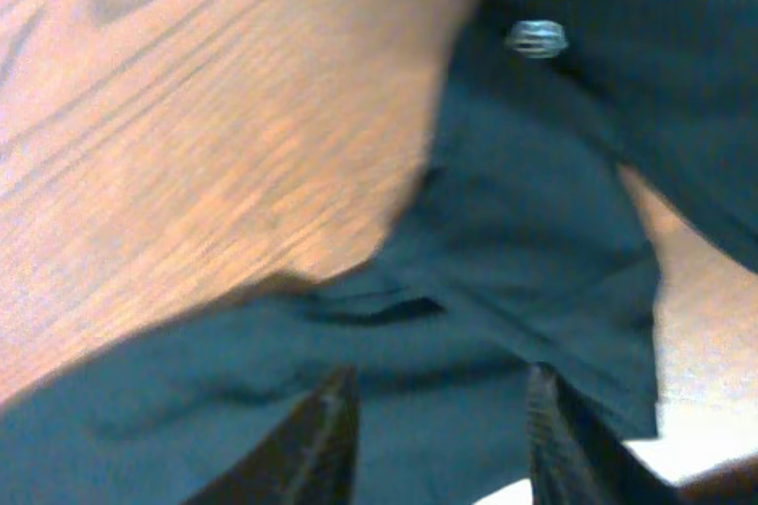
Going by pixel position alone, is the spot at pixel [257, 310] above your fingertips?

Yes.

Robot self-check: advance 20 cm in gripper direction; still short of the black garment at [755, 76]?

No.

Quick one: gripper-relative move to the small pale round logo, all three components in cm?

Go 3.7 cm right, 4.7 cm up and 15.2 cm forward.

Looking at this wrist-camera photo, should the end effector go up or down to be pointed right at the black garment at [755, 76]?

Shift up.

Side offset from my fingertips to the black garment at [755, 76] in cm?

It comes to 11.3 cm right.

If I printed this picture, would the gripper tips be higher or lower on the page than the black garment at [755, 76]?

The gripper tips are lower in the picture.

